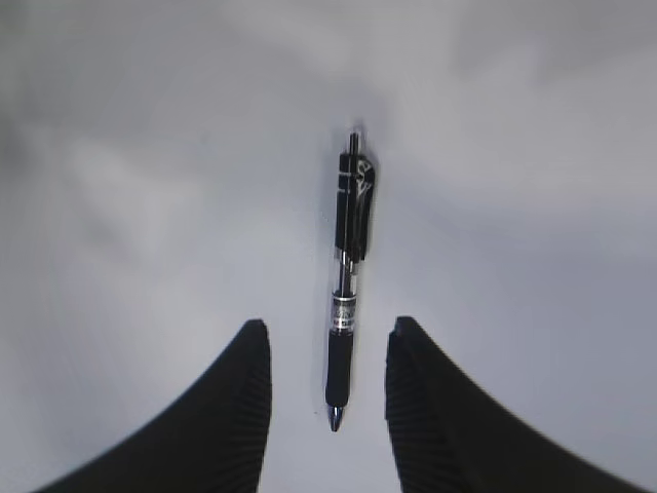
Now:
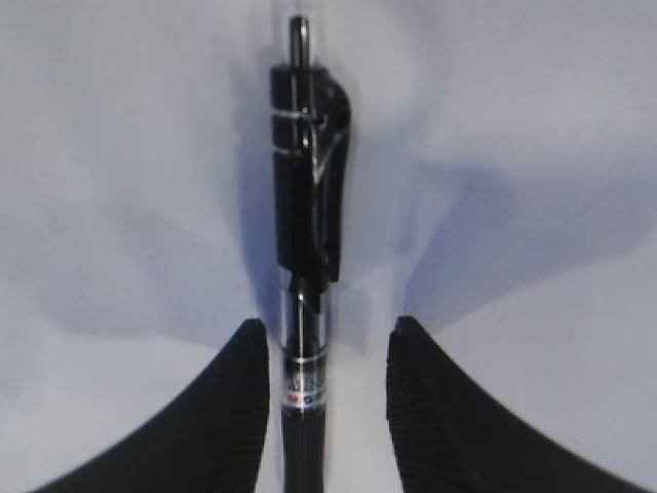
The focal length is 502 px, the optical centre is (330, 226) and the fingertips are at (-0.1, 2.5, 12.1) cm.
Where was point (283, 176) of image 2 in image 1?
[341, 202]
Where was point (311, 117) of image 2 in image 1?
[356, 175]
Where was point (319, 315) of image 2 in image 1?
[353, 276]
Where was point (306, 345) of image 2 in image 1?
[345, 291]
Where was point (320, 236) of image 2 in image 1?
[357, 234]
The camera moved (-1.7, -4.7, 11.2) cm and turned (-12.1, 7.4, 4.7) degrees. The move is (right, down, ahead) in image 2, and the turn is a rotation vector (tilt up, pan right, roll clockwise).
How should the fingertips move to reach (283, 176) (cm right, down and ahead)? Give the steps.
Match in image 1: (341, 202)
Lens distortion: small
Corrected for the turn = (341, 202) rotated by (12.1, -7.4, -4.7) degrees = (268, 94)
Disparity in y = 94 − 176 = -82 px
Pixels from centre = 94 − 226 = -132 px
Depth = (focal length × move down − pixels from centre × move ahead) / disparity = (502 × (-4.7) − (-132) × 11.2) / (-82) = (-2359.4 − (-1478.4)) / (-82) = -881 / (-82) = 10.7 cm
Right of the camera = (x − centre x) × depth / focal length = (283 − 330) × 10.7 / 502 = -1.0 cm
Down from the camera = (y − centre y) × depth / focal length = (176 − 226) × 10.7 / 502 = -1.1 cm
Offset = (right, down, depth) − fingertips = (-1.0, -1.1, 10.7) − (-0.1, 2.5, 12.1) = (-0.9, -3.6, -1.4) cm
Between the fingers? no
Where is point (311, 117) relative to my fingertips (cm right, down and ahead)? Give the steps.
Match in image 1: (356, 175)
Lens distortion: small
Corrected for the turn = (356, 175) rotated by (12.1, -7.4, -4.7) degrees = (282, 64)
Disparity in y = 64 − 117 = -53 px
Pixels from centre = 64 − 226 = -162 px
Depth = (focal length × move down − pixels from centre × move ahead) / disparity = (502 × (-4.7) − (-162) × 11.2) / (-53) = (-2359.4 − (-1814.4)) / (-53) = -545 / (-53) = 10.3 cm
Right of the camera = (x − centre x) × depth / focal length = (311 − 330) × 10.3 / 502 = -0.4 cm
Down from the camera = (y − centre y) × depth / focal length = (117 − 226) × 10.3 / 502 = -2.2 cm
Offset = (right, down, depth) − fingertips = (-0.4, -2.2, 10.3) − (-0.1, 2.5, 12.1) = (-0.3, -4.7, -1.8) cm
Between the fingers? no
